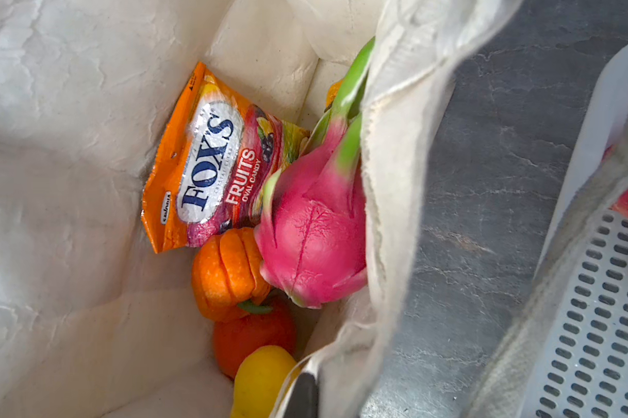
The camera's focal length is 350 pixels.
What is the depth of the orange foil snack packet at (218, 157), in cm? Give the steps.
True size ~ 12.6 cm
Opposite edges: (161, 251), (252, 103)
Size in pixels = sqrt((252 - 161)**2 + (251 - 103)**2) = 174 px
Depth = focal length * true size / size in pixels = 350 * 12.6 / 174 = 25.3 cm
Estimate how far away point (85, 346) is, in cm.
24.6
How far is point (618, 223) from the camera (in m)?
0.27
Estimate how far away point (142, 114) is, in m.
0.23
